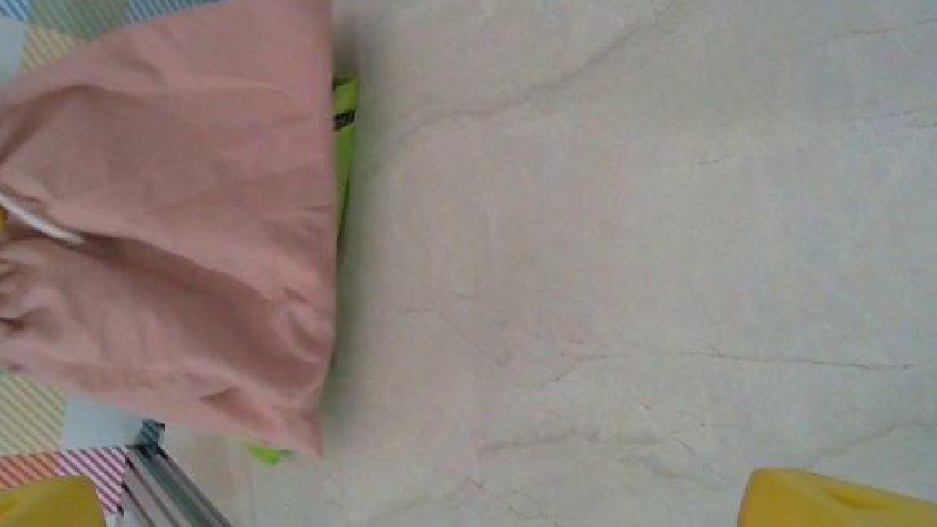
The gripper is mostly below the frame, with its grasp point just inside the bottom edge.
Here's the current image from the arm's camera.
The separation between the fingertips and the white drawstring measures 371 mm.
